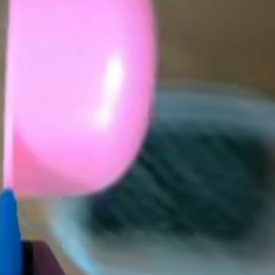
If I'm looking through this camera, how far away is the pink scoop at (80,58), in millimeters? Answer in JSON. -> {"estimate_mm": 105}
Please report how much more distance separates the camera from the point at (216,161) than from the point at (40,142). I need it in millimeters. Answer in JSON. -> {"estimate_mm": 265}
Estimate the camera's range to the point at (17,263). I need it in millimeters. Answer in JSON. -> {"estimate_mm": 79}
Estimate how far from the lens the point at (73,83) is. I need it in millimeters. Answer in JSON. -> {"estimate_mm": 104}
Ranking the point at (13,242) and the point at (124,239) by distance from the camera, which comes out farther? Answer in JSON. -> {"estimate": "point at (124,239)"}
